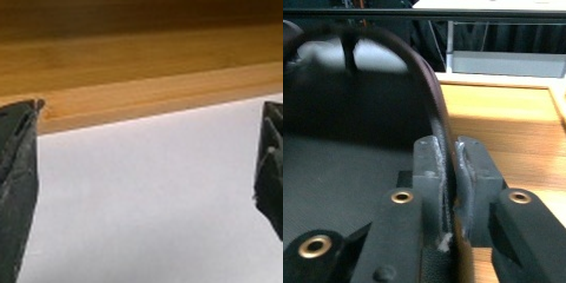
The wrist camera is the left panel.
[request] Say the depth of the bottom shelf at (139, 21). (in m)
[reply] 0.301
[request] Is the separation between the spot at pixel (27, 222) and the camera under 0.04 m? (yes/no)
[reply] no
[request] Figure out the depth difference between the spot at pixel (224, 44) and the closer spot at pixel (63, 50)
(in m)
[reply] 0.053
